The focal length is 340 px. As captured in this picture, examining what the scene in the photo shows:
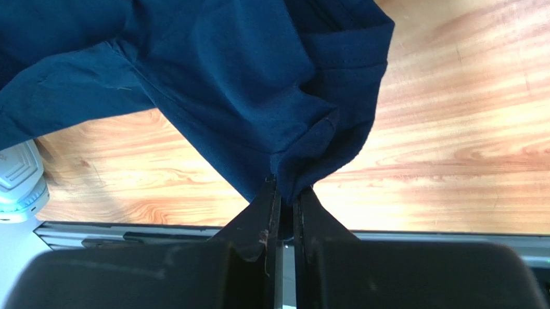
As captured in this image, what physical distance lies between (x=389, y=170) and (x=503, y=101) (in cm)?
9.1

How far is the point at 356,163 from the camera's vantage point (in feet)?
0.855

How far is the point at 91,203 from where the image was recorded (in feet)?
1.790

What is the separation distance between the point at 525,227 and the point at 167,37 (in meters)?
0.285

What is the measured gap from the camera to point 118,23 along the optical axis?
0.258 metres

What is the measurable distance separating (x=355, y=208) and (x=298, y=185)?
0.614 ft

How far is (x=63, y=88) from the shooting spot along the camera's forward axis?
0.300 metres

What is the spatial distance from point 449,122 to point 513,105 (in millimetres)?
36

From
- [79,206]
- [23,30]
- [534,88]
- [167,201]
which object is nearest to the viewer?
[534,88]

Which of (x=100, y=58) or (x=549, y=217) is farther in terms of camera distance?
(x=100, y=58)

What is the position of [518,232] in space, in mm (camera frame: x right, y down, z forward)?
(176, 56, 235)

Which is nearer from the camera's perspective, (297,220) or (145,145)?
(297,220)

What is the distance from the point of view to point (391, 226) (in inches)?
11.31

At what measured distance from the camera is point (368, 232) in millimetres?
304

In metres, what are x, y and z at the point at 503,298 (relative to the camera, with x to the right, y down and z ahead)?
(0.021, 0.013, 0.030)

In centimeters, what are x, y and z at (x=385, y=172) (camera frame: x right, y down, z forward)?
(8.5, 1.4, 25.3)

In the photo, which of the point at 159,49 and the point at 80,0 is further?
the point at 80,0

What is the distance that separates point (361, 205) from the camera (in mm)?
287

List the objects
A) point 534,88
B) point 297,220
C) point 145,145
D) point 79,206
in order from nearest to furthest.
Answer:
point 297,220, point 534,88, point 145,145, point 79,206

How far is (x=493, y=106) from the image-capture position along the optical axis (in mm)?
189

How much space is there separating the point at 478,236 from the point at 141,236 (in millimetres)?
457

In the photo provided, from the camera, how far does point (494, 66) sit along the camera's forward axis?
0.175m

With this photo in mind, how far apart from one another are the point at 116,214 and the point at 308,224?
0.514 m
